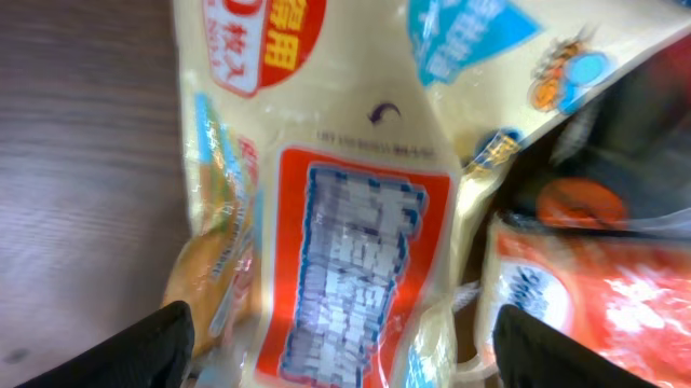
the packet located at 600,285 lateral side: right
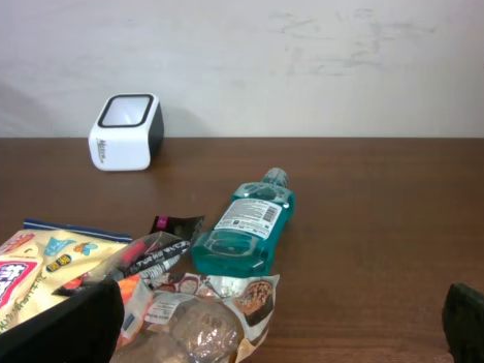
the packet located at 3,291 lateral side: left
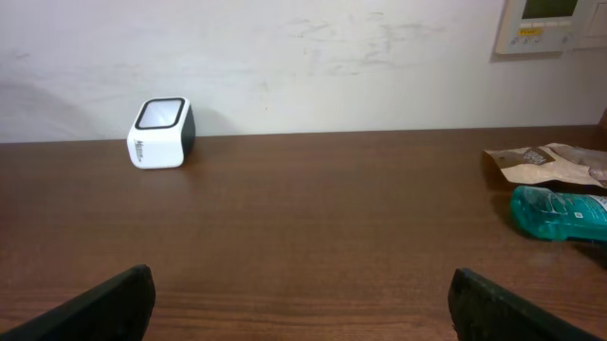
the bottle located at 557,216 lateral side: right
